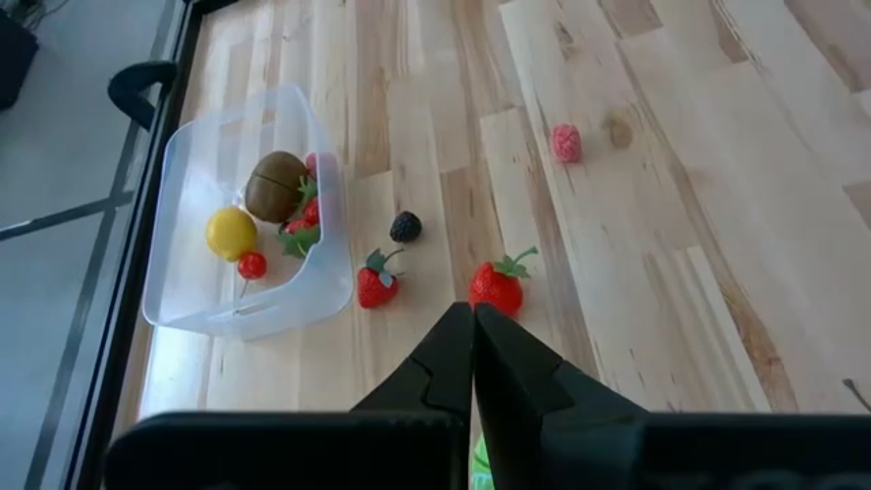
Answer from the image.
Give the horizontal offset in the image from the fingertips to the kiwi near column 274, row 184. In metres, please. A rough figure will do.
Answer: Looks like 0.16 m left.
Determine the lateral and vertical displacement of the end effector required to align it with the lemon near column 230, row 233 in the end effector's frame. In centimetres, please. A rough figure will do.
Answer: Shift 19 cm left and 6 cm down.
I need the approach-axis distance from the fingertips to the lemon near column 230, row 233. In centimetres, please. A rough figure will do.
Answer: About 26 cm.
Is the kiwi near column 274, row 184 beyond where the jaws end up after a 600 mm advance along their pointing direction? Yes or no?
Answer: no
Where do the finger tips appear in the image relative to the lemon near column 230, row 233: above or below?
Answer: The finger tips appear below the lemon near column 230, row 233 in the image.
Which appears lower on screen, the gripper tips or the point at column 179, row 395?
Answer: In the picture, the point at column 179, row 395 appears lower than the gripper tips.
